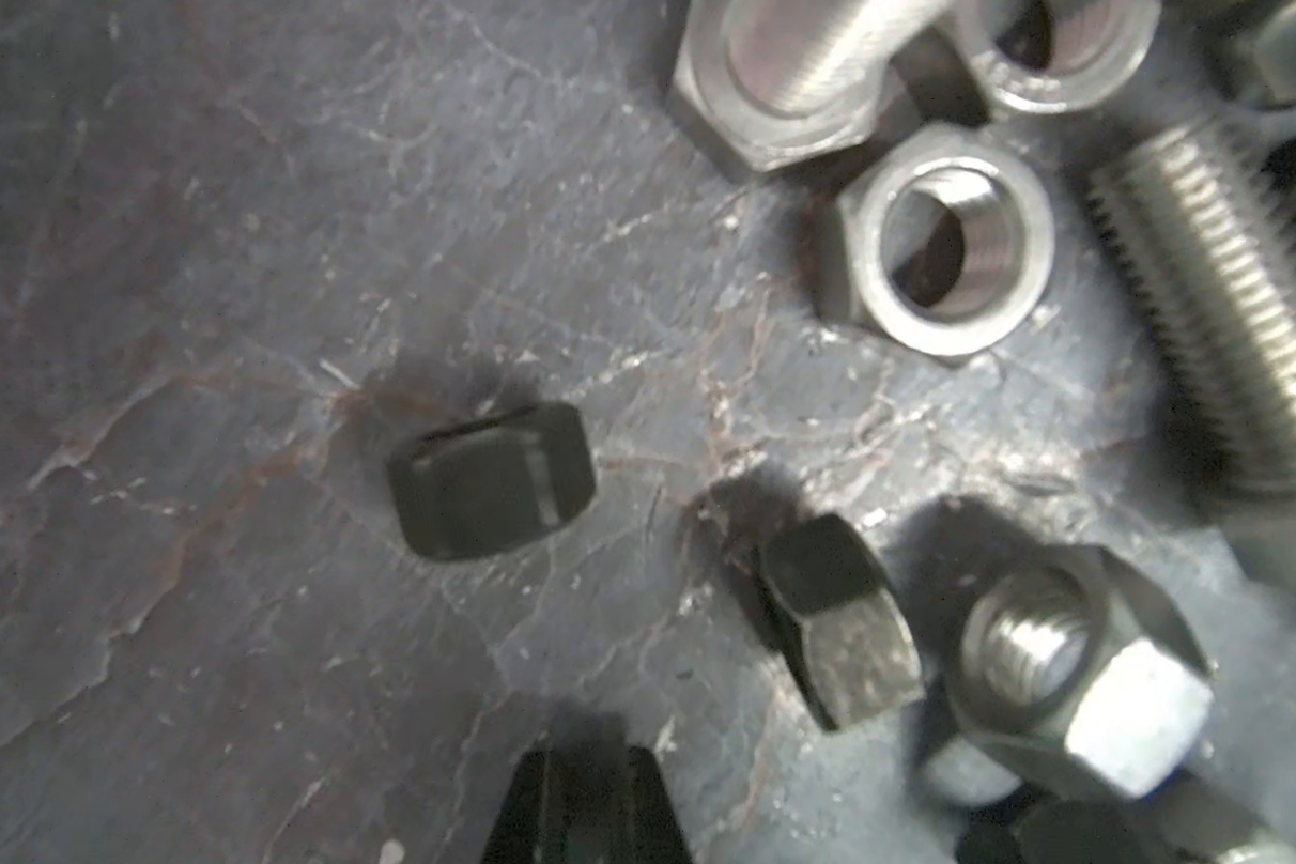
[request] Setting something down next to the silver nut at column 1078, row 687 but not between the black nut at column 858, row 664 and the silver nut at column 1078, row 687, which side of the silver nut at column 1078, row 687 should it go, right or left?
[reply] right
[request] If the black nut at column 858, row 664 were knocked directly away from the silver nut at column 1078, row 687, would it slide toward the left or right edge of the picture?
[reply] left
